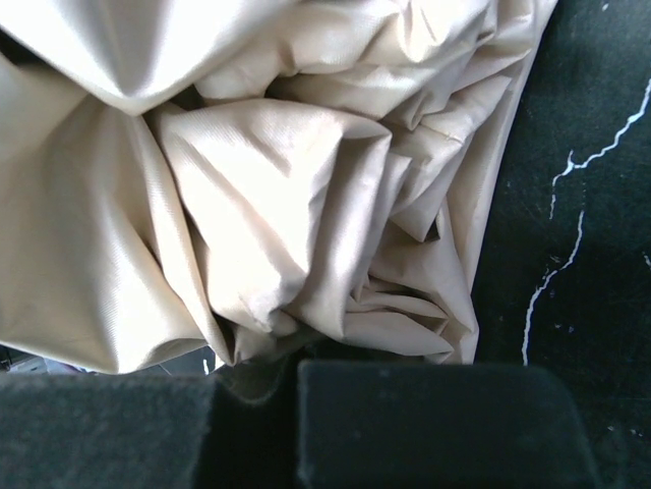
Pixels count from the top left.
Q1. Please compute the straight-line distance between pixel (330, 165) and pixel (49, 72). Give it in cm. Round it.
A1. about 5 centimeters

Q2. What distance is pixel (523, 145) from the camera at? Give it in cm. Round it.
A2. about 9 centimeters

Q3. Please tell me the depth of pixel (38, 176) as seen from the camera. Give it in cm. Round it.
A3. about 8 centimeters

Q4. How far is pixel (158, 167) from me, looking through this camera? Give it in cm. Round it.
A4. about 8 centimeters

